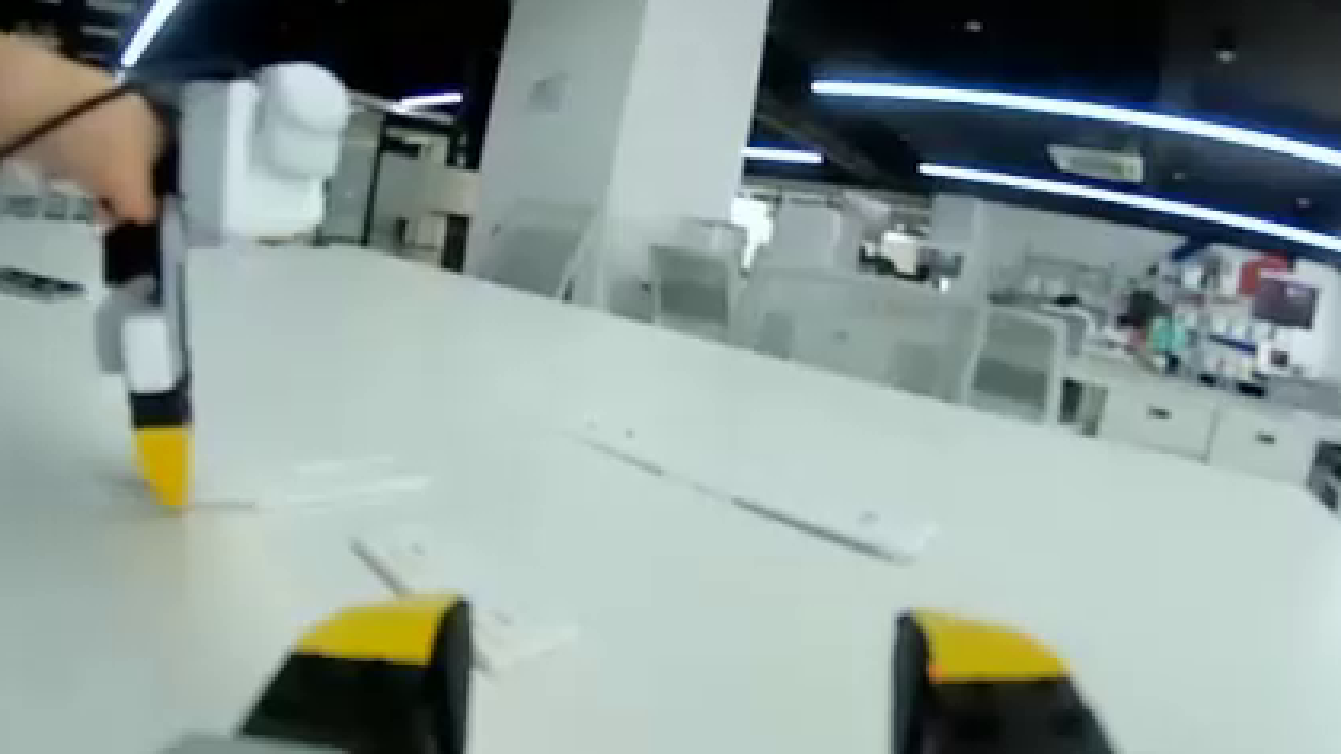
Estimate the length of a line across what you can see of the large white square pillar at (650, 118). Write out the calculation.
True span ≈ 128.7 cm
Opposite edges: (495, 83), (744, 139)
Span in pixels = √((744 − 495)² + (139 − 83)²) = 255 px
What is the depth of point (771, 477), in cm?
44.7
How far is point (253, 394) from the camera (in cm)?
42.0
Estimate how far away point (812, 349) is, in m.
1.267
